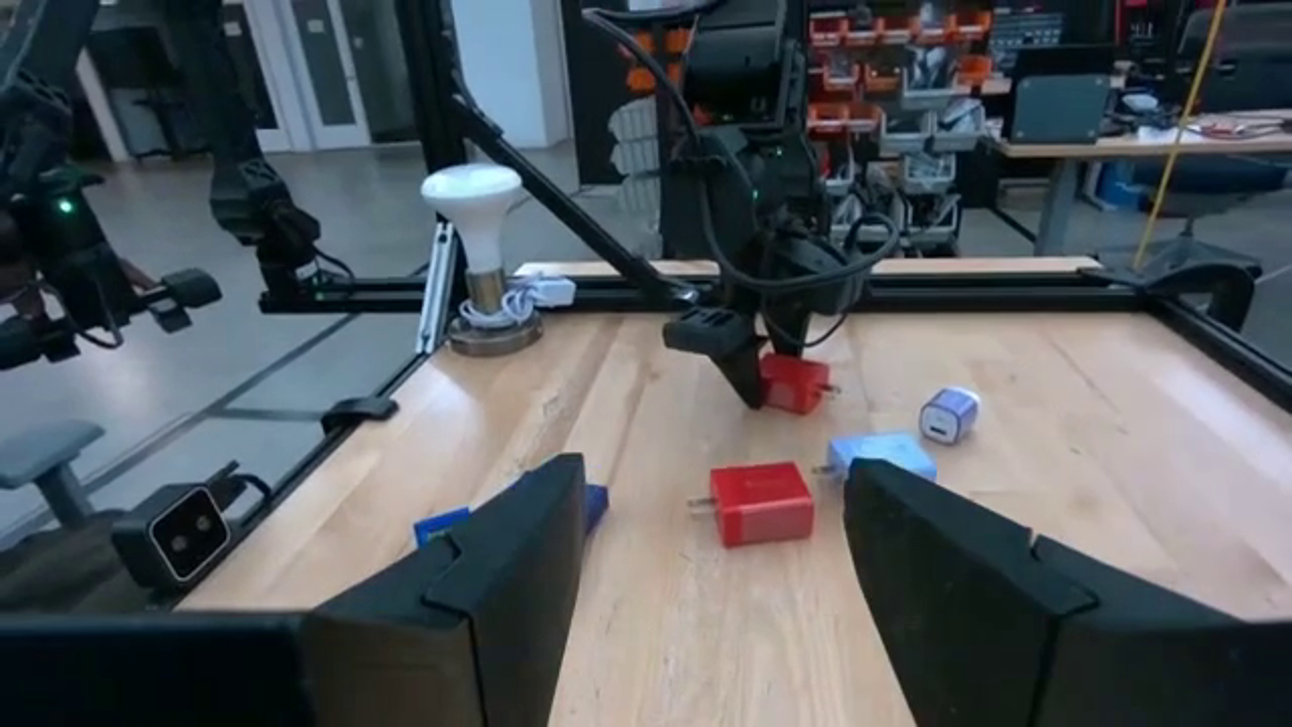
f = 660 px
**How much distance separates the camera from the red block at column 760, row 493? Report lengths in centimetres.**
approx. 39.3 cm

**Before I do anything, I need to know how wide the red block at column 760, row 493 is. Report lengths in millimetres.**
approx. 55 mm

